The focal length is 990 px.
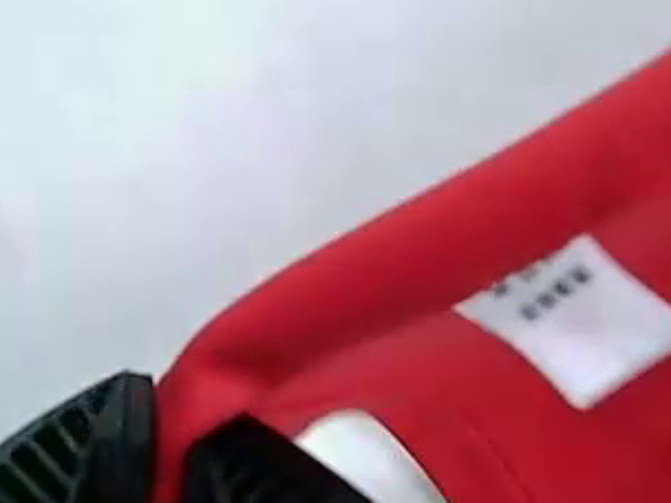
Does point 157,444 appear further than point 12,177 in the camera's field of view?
No

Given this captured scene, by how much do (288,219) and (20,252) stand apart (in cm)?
9.7

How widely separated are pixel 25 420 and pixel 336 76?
14.7 cm

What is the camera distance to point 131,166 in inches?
12.55

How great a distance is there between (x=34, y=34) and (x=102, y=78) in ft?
0.117

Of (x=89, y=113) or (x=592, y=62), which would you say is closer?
(x=592, y=62)

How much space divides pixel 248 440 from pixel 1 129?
0.250 metres

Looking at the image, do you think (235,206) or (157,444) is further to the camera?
(235,206)

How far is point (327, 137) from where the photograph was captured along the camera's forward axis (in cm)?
29.8

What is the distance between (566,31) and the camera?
28.2cm

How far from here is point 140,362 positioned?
303 mm

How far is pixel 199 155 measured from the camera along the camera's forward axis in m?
0.311

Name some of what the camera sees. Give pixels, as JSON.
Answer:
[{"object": "white label", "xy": [574, 318]}, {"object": "red shirt", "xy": [658, 466]}]

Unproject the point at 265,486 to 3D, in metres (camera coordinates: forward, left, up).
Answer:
(0.112, 0.008, -0.027)

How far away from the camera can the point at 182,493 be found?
0.125 meters

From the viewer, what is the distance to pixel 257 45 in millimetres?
313

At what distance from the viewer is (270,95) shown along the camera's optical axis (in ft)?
1.009

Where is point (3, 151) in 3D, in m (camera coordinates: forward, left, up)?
(0.337, 0.115, 0.035)
